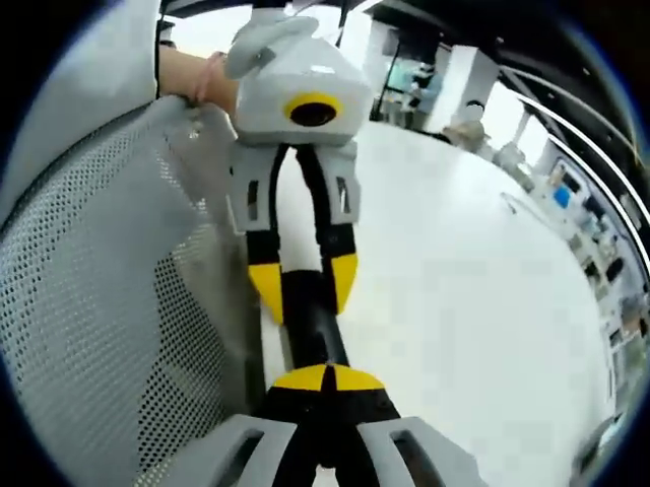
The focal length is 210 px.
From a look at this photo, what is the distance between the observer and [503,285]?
0.735 feet

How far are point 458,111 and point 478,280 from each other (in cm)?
362.9

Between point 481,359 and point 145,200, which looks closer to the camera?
point 145,200

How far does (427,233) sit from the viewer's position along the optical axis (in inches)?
10.22

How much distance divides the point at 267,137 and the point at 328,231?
7.4 cm

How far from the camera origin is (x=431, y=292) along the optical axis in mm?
199

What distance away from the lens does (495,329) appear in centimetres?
17.9

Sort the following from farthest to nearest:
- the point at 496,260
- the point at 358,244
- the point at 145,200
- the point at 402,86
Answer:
the point at 402,86, the point at 496,260, the point at 358,244, the point at 145,200

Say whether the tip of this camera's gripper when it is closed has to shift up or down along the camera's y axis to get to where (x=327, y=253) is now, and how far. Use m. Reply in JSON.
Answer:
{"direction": "up", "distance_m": 0.061}

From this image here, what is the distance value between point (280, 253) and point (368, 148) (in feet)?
1.189

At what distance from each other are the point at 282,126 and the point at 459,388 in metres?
0.231

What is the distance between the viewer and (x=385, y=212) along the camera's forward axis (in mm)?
272

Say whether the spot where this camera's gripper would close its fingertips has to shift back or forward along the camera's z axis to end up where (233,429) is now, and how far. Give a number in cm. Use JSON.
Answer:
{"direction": "back", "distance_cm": 8.4}

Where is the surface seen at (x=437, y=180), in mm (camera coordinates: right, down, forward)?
(237, -174, 391)

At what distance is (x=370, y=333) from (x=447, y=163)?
1.875 feet

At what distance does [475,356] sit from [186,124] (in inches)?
13.87

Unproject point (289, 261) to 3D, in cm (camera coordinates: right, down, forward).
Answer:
(-3.3, 0.0, 19.6)

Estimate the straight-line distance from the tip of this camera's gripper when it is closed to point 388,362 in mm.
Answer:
49

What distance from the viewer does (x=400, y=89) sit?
1355 millimetres

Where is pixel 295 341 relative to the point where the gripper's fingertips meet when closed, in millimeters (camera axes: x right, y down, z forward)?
(-32, -1, 10)

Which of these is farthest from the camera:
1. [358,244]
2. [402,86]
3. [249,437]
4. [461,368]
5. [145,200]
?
[402,86]

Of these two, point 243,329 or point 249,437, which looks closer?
point 249,437

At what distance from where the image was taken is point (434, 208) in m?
0.307

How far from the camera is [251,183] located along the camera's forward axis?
0.409ft

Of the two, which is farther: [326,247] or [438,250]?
[438,250]

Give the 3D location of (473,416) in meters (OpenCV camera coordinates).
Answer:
(0.130, 0.137, 0.118)

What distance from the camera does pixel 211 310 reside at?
0.160m
